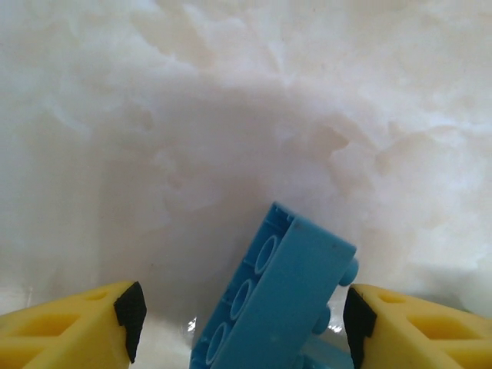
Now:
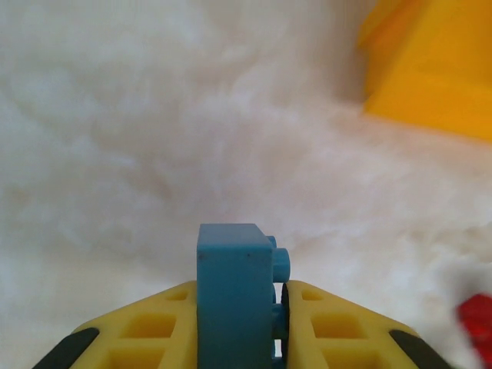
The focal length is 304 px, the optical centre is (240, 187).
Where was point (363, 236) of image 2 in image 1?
[491, 134]
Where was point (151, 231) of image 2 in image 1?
[181, 111]
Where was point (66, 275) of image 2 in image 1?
[60, 171]
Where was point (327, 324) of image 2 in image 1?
on the gripper
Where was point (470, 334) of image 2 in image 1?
out of view
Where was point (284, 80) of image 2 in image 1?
out of view
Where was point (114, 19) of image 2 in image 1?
out of view
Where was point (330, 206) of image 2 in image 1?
[448, 86]
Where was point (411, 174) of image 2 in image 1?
out of view
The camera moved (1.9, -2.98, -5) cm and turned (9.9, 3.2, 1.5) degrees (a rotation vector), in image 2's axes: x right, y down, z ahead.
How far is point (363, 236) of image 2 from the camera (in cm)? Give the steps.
Match in image 1: (491, 134)
Lens distortion: small
With the camera's turn undone = (491, 134) rotated by (-9.9, -3.2, -1.5) degrees = (459, 182)
Parallax in x = 459 - 363 = 96 px
Pixels from centre = 459 - 240 = 219 px
Depth = (focal length × move right - pixels from centre × move ahead) / parallax = (304 × 1.9 - 219 × (-5)) / 96 = (577.6 - (-1095)) / 96 = 1672.6 / 96 = 17.4 cm
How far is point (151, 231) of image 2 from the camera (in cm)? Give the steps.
Match in image 1: (181, 111)
Lens distortion: small
With the camera's turn undone = (181, 111) rotated by (-9.9, -3.2, -1.5) degrees = (164, 166)
Parallax in y = 166 - 231 = -65 px
Pixels from centre = 166 - 187 = -21 px
Depth = (focal length × move down - pixels from centre × move ahead) / parallax = (304 × (-2.98) - (-21) × (-5)) / (-65) = (-905.92 - 105) / (-65) = -1010.92 / (-65) = 15.6 cm
